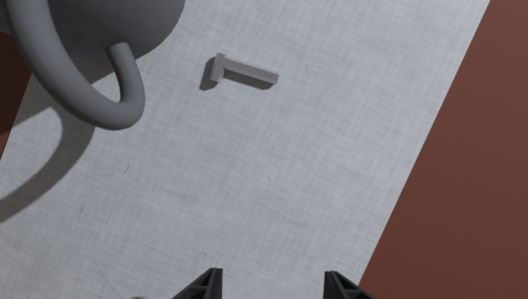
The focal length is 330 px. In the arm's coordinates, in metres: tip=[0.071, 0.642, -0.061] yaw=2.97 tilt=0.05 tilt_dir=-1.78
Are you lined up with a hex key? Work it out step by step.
Hex key: pixel (241, 68)
Going straight down, the gripper lands at: (270, 254)
Offset right in the picture ≈ -0.018 m
Offset up in the picture ≈ 0.097 m
Picture right, in the arm's axes = (cos(yaw), sin(yaw)) = (cos(2.97), sin(2.97)) = (-0.985, 0.171)
Picture up, in the arm's axes = (-sin(yaw), cos(yaw)) = (-0.171, -0.985)
Move = offset right × picture right + offset up × picture up = -0.018 × (-0.985, 0.171) + 0.097 × (-0.171, -0.985) = (0.001, -0.099) m
New position = tip + move = (0.071, 0.642) + (0.001, -0.099) = (0.072, 0.543) m
Distance to move = √(0.001² + (-0.099)²) = 0.099 m
Lined up (within 0.02 m)? 0.099 ≥ 0.02, so no
